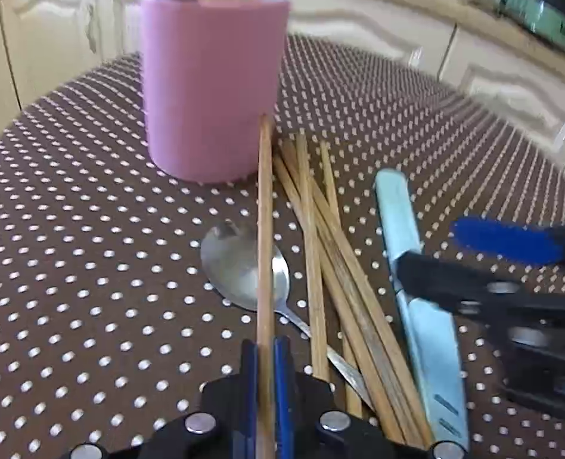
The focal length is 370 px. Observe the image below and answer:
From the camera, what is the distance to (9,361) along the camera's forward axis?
117mm

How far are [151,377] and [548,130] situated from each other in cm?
90.1

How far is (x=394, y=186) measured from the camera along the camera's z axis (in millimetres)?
232

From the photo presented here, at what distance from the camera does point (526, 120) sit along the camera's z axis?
2.185 feet

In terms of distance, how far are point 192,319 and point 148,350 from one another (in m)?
0.02

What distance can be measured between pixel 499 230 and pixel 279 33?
141 mm

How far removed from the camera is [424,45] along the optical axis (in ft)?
2.08

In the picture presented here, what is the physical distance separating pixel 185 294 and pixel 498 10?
1.09m

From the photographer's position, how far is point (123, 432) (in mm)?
113

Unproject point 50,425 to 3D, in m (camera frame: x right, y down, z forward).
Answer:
(-0.090, 0.075, 0.106)

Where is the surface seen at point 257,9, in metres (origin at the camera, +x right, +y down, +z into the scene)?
(-0.010, -0.102, 0.147)

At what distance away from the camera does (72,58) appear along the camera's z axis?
0.81m

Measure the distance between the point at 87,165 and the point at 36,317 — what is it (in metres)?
0.11

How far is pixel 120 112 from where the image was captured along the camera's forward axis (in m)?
0.25

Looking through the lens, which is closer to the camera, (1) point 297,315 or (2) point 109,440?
(2) point 109,440

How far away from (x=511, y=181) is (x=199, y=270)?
0.909 ft

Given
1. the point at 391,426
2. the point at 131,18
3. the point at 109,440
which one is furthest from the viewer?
the point at 131,18

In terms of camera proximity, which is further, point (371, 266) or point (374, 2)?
point (374, 2)

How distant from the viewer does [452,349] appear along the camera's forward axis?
0.533 feet

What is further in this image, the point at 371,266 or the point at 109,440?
the point at 371,266

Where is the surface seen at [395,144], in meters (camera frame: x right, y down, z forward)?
(0.090, -0.069, 0.279)

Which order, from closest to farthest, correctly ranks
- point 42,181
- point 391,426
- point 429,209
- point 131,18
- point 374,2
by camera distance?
1. point 391,426
2. point 42,181
3. point 429,209
4. point 374,2
5. point 131,18

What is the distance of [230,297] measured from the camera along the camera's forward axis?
0.532ft
